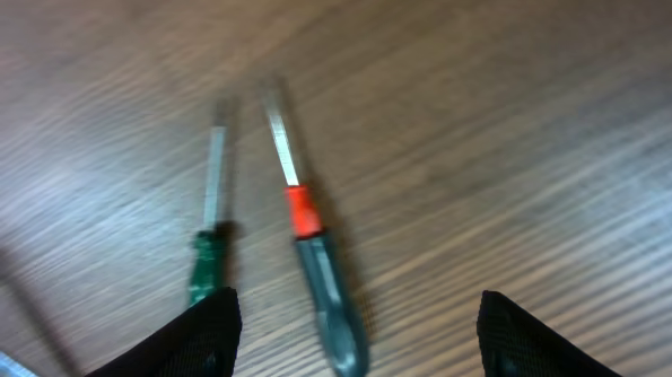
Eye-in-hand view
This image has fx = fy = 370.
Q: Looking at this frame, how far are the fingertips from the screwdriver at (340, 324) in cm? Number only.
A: 8.0
